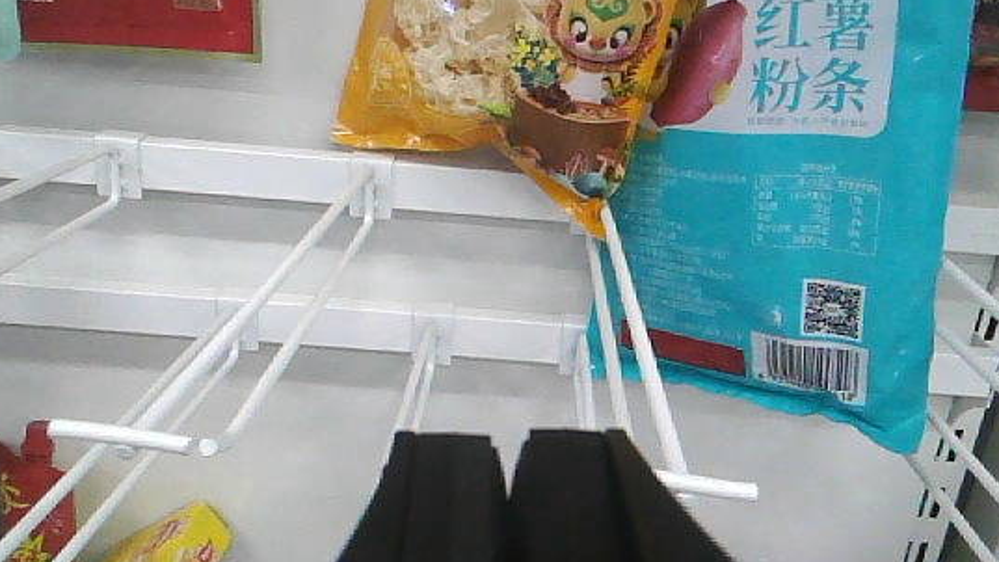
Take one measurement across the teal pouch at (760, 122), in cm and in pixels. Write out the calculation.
True size ~ 13.9 cm
Edges: (652, 109), (953, 145)
Size in the image = sqrt((953 - 652)**2 + (145 - 109)**2) = 303 px
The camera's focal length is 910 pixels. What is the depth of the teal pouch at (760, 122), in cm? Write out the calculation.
Depth = focal length * true size / size in the image = 910 * 13.9 / 303 = 41.7 cm
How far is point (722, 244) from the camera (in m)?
0.47
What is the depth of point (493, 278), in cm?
58.9
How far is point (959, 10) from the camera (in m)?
0.40
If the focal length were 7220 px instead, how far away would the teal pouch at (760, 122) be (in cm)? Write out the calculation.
Depth = focal length * true size / size in the image = 7220 * 13.9 / 303 = 331.2 cm
